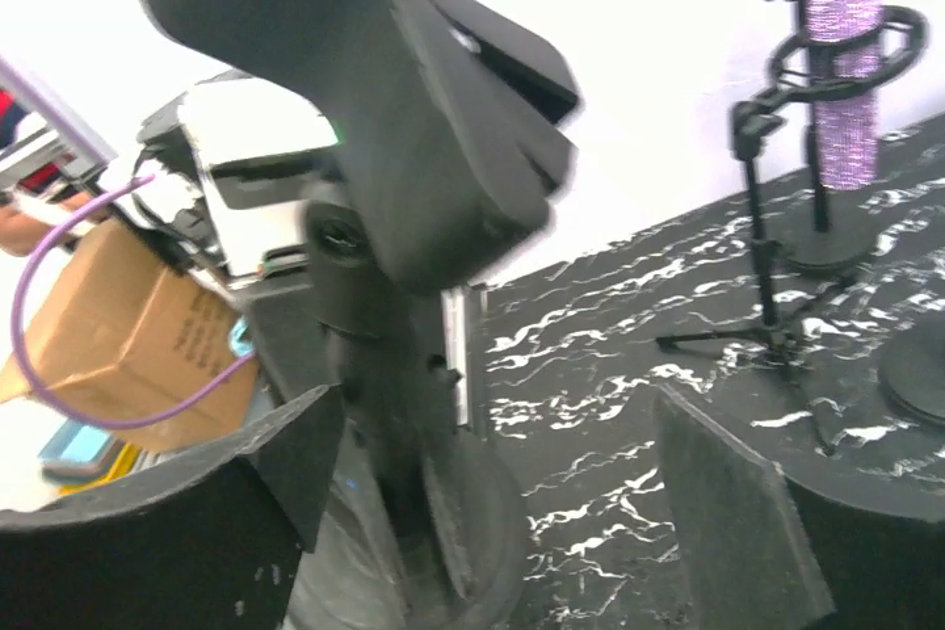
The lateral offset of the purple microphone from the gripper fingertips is 26.5 centimetres right.
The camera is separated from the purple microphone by 43.4 centimetres.
